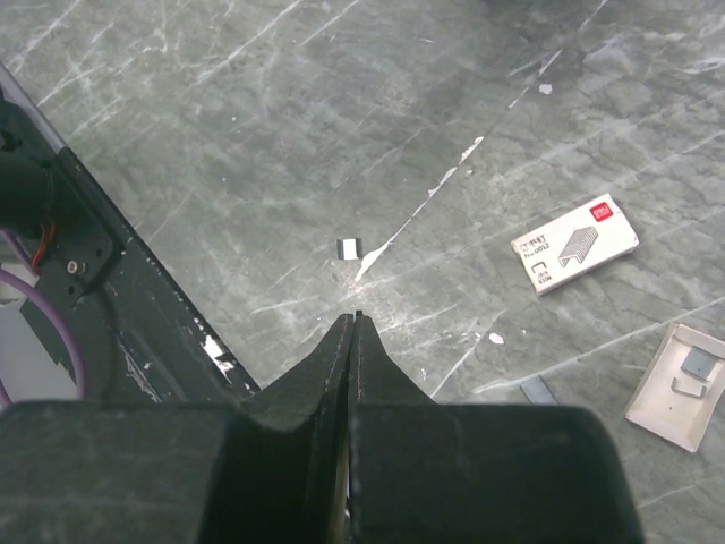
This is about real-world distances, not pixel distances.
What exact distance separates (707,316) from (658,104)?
110mm

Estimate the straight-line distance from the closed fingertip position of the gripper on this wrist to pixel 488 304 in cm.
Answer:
12.5

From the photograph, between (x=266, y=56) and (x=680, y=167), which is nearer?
(x=680, y=167)

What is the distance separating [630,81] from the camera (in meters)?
0.234

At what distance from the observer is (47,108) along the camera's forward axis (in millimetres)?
389

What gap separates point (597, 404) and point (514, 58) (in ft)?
0.643

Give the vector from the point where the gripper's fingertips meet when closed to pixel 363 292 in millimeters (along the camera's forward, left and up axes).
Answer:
(128, -1, 4)

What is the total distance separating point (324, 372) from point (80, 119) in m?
0.395

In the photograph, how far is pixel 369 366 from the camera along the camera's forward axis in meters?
0.097

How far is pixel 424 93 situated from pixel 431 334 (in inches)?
5.77

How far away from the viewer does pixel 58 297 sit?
356 millimetres

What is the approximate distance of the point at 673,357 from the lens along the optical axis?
0.219 m

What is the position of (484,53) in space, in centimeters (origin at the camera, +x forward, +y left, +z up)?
(26.1, -6.7, 12.7)

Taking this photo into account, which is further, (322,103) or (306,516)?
(322,103)

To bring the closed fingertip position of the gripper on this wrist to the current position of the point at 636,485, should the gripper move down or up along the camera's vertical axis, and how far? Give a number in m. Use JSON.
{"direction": "down", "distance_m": 0.090}

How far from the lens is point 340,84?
29.2 centimetres

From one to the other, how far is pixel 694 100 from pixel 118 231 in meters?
0.388

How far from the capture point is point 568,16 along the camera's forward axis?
24.7cm

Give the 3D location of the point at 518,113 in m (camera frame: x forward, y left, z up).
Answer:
(0.252, -0.084, 0.089)

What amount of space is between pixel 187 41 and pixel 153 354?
9.38 inches

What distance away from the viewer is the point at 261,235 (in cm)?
30.5

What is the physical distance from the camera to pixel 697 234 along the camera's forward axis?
0.219 m

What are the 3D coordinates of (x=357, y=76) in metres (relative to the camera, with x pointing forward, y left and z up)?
(0.288, 0.009, 0.125)

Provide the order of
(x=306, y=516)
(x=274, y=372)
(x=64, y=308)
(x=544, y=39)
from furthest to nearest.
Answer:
(x=64, y=308), (x=274, y=372), (x=544, y=39), (x=306, y=516)

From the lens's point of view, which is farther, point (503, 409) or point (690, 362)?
point (690, 362)

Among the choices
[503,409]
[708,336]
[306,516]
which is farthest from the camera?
[708,336]

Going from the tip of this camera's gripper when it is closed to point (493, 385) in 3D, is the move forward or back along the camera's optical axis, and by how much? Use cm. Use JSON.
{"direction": "forward", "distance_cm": 9.8}
